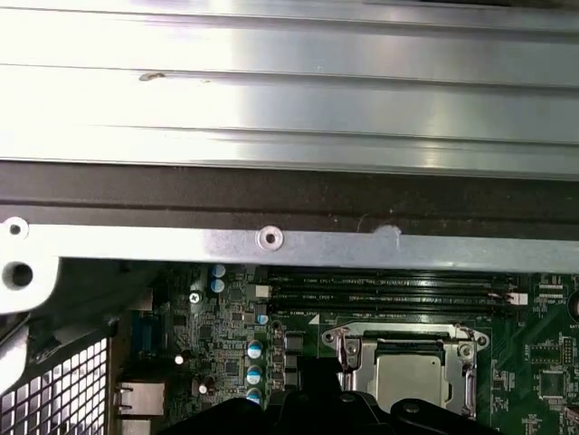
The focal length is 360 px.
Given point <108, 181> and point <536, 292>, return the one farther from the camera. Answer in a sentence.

Seen from the camera, of point <108, 181> and point <536, 292> the further one is point <536, 292>.

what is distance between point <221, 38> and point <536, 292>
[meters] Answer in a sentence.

Point <536, 292> lies at a distance from point <221, 38> of about 0.265 m.

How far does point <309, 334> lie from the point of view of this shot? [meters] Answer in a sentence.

The distance from the camera to point <309, 334> is 0.217 m.

